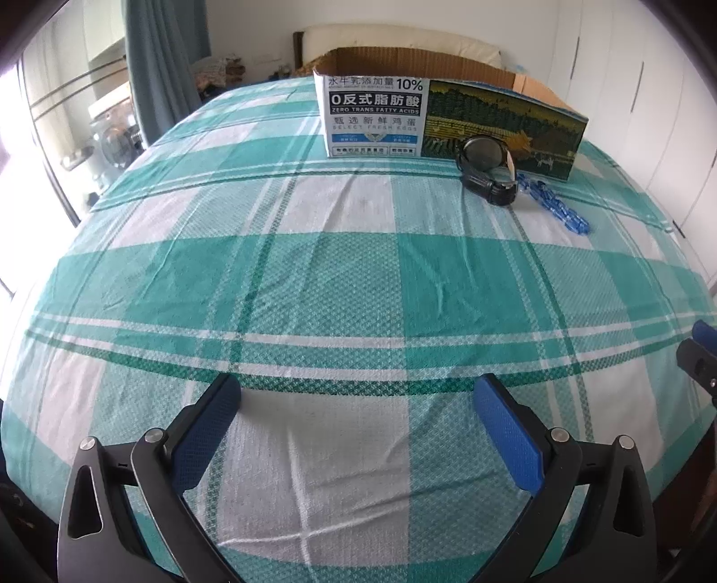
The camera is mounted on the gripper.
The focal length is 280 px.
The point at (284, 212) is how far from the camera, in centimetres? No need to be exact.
~18 centimetres
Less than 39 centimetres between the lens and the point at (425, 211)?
yes
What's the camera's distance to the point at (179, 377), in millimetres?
~111 millimetres
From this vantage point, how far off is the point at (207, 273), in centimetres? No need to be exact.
~15 centimetres
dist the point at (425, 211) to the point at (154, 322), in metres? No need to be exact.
~0.19 metres
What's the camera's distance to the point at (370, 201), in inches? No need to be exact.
~7 inches
